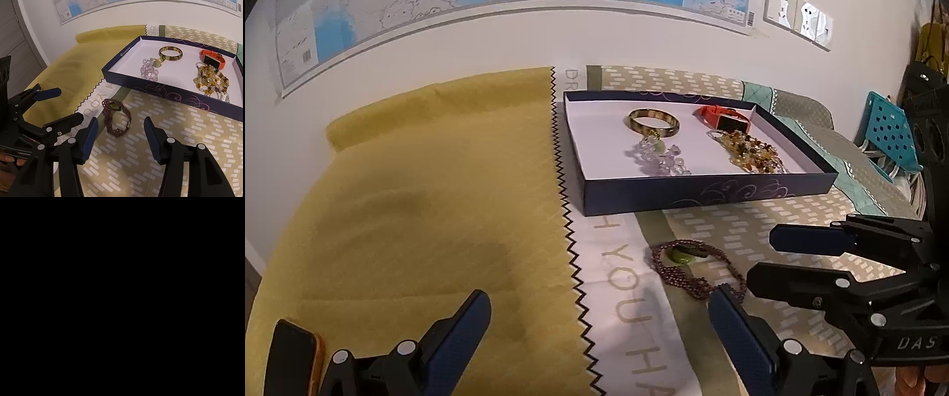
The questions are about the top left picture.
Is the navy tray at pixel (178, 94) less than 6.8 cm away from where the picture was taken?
No

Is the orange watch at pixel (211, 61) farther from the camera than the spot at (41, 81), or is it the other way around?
spot at (41, 81)

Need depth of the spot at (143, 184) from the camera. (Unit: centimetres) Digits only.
9.6

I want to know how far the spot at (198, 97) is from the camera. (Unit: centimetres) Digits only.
12.3

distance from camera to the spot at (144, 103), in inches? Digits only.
6.8

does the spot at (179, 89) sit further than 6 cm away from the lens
Yes

